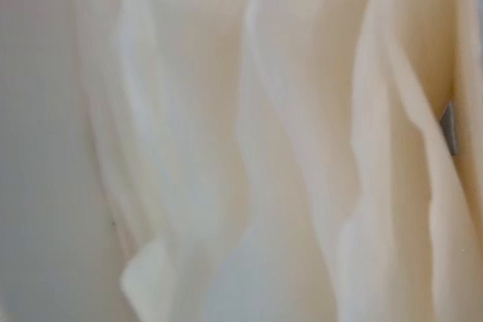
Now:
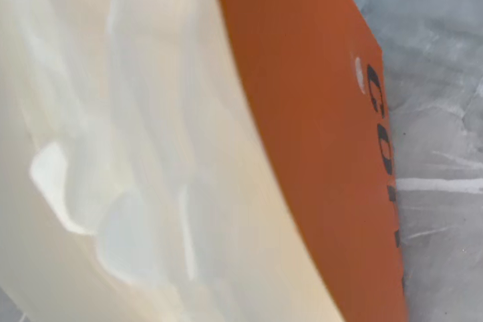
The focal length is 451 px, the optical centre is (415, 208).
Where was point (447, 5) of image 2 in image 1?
out of view
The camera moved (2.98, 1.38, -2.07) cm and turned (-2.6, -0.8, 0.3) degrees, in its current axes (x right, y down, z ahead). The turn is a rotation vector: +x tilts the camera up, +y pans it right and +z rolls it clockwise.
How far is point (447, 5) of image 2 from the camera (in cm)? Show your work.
In image 1: out of view, so can't triangulate
Depth ≈ 18.8 cm
